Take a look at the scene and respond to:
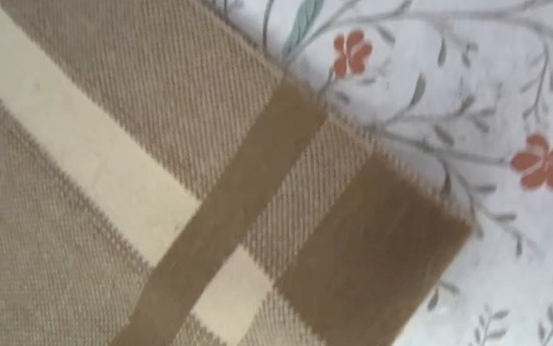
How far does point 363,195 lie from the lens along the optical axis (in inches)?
5.92

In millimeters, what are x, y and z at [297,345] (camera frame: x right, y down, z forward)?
(9, 61, 162)

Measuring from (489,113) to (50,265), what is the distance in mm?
191

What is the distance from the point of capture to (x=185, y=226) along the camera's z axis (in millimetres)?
183

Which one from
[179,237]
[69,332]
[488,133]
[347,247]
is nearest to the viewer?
[488,133]

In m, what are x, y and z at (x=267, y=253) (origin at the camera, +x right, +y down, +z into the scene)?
(-0.002, 0.029, 0.168)

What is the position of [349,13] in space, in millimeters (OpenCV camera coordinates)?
(27, -53, 155)

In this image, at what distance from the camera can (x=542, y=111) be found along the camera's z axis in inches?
4.76

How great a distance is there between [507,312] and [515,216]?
0.031 metres

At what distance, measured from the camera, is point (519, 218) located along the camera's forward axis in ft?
0.407

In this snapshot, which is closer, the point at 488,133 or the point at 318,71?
the point at 488,133

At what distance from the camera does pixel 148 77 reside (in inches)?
7.66

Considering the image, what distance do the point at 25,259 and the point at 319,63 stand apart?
0.154m

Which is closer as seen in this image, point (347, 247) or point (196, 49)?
point (347, 247)

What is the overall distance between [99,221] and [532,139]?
173mm

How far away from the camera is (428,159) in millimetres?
140

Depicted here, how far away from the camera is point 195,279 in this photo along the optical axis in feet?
0.594

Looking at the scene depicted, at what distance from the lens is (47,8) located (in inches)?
8.67

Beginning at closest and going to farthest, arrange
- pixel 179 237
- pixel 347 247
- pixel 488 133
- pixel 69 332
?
pixel 488 133, pixel 347 247, pixel 179 237, pixel 69 332

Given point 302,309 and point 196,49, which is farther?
point 196,49

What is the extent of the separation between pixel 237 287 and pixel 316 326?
3.5cm

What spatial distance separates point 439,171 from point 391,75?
0.036 metres

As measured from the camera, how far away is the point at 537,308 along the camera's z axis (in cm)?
12.1
